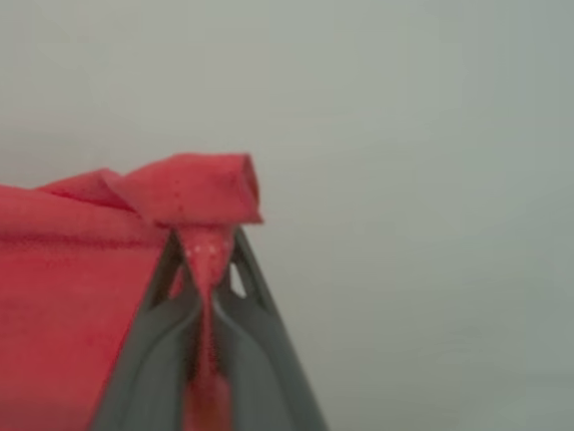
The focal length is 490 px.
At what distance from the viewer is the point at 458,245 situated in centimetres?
27.3

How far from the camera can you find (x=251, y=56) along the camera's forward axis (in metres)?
0.227

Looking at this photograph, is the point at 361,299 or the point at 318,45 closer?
the point at 318,45

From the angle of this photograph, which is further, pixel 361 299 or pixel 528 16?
pixel 361 299

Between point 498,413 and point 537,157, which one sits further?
point 498,413

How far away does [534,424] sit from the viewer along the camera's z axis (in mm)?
338

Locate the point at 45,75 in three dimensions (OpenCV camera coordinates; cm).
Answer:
(-12.2, -7.2, 23.1)

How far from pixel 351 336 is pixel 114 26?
8.63 inches

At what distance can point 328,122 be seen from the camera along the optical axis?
0.797ft

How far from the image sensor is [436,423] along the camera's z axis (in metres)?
0.343

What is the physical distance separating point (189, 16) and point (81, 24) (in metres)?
0.053

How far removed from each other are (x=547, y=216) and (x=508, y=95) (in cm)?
6.8

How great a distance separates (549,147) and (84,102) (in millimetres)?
225

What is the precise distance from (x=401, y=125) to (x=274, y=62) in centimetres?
6.7

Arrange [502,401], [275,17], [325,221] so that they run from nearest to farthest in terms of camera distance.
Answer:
[275,17], [325,221], [502,401]

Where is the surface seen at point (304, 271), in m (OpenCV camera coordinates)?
(0.009, 0.031, 0.285)

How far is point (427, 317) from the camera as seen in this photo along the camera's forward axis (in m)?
0.297

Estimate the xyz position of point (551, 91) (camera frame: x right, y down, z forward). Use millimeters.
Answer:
(115, -55, 235)

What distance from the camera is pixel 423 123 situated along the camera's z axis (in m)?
0.243

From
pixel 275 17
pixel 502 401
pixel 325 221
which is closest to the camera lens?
pixel 275 17

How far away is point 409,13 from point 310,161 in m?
0.079

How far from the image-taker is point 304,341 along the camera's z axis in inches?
12.23

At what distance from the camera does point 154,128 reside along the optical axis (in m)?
0.245
